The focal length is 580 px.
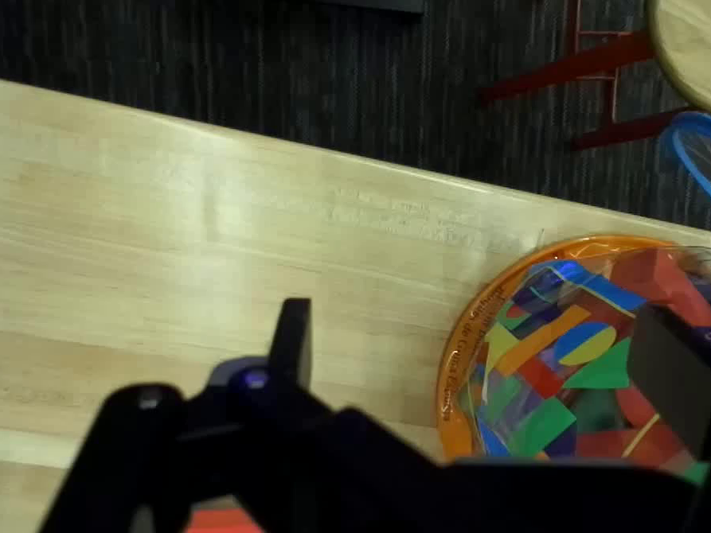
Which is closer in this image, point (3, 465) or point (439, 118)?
point (3, 465)

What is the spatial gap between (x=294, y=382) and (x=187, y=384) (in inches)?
14.89

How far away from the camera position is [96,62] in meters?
1.191

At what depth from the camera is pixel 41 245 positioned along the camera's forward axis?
43.9 centimetres

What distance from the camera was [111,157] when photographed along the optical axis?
43.1cm

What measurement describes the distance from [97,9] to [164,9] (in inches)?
5.13

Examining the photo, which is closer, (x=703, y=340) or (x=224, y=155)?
(x=703, y=340)

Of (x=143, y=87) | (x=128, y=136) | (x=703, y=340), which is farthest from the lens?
(x=143, y=87)

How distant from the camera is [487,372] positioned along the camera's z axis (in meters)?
0.382

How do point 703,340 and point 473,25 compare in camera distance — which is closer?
point 703,340

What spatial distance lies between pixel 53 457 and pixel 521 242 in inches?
16.09

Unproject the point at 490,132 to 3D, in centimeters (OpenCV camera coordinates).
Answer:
(29.7, -29.6, 127.9)

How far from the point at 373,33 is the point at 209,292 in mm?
935

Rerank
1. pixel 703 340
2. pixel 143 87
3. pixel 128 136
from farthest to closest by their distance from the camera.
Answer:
1. pixel 143 87
2. pixel 128 136
3. pixel 703 340

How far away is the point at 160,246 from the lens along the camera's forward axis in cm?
44.7

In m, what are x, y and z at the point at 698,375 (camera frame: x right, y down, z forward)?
(0.075, 0.024, 0.127)

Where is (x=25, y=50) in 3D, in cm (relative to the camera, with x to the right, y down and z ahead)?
(-66.0, -43.3, 117.7)

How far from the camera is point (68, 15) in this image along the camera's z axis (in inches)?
46.21

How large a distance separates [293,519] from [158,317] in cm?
38.5

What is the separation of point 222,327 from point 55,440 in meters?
0.159

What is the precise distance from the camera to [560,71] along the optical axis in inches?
37.62

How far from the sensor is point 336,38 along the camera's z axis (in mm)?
1220

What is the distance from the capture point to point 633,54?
2.581 ft
